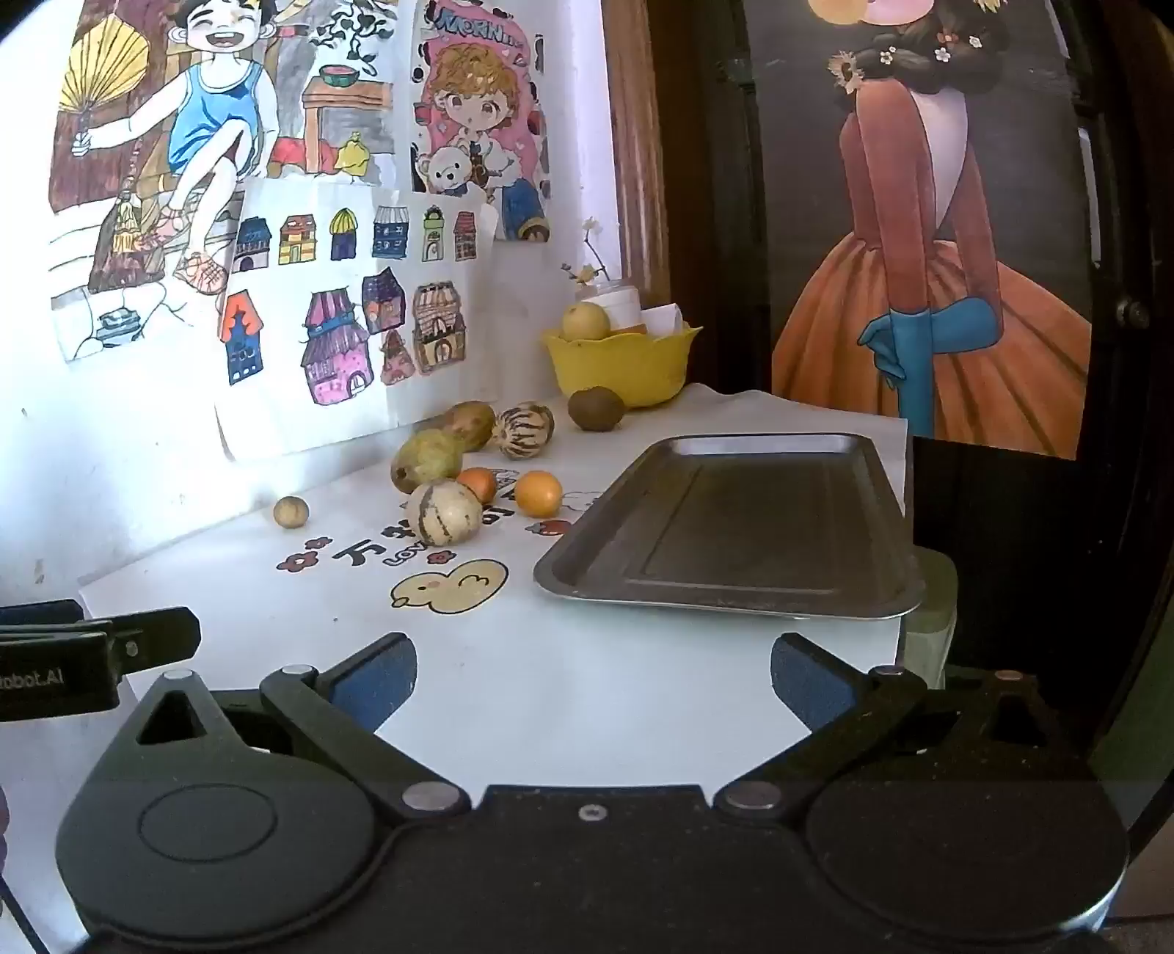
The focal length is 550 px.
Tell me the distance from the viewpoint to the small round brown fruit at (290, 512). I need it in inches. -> 15.1 in.
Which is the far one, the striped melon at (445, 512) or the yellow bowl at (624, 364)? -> The yellow bowl.
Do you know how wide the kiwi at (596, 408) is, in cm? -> 6.4 cm.
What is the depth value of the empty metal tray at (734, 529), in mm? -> 348 mm.
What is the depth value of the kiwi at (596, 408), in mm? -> 587 mm.
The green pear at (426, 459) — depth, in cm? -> 41.6 cm.
